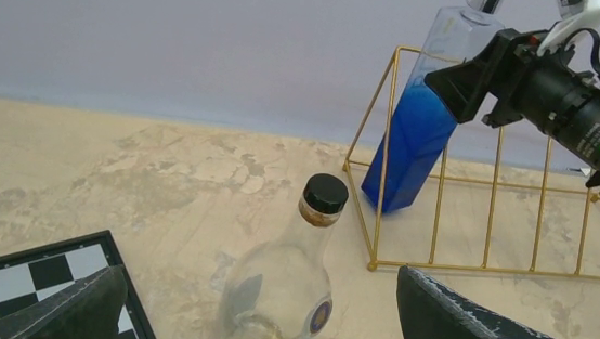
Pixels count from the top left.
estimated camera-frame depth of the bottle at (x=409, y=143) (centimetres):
58
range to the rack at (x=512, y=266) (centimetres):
68
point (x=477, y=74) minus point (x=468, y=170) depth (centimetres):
-37
